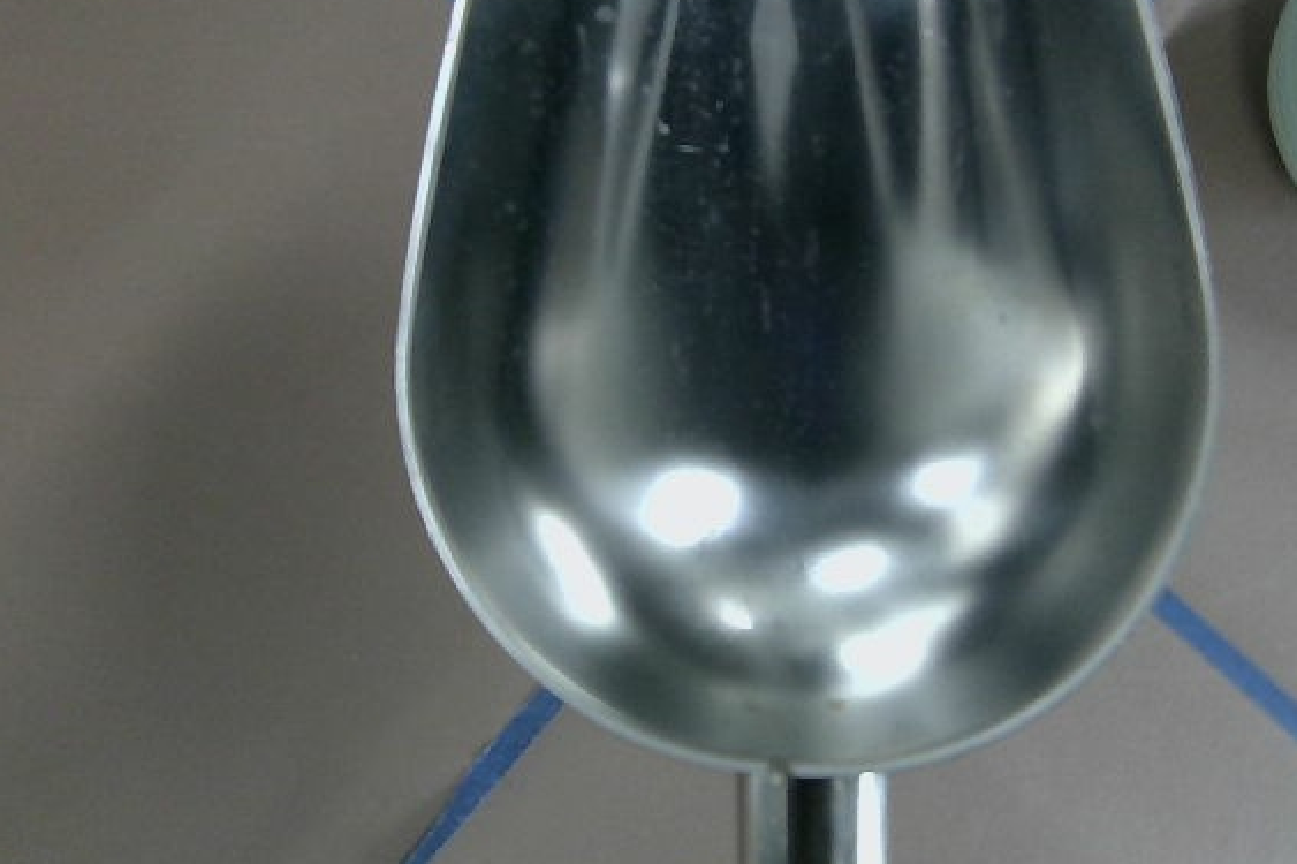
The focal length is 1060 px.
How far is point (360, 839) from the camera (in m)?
0.32
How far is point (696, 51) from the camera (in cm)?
14.4
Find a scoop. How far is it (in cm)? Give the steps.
Position in the image: (807, 365)
Edges: (399, 370), (1210, 370)
Span in pixels = 1210 - 399 = 811 px
Physical span ~ 9.9 cm
Depth = focal length * physical span / span in pixels = 1060 * 9.9 / 811 = 12.9 cm
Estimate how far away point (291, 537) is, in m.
0.33
